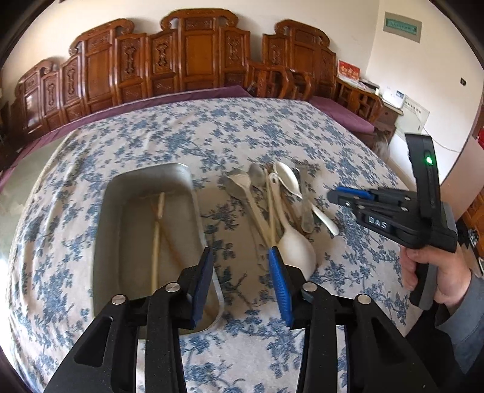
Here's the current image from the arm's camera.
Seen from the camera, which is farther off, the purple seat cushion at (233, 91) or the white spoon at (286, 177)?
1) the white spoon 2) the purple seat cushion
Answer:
2
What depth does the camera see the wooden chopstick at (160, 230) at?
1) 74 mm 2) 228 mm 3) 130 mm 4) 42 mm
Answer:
2
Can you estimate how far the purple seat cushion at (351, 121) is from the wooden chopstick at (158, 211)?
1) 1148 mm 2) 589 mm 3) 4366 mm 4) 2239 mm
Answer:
1
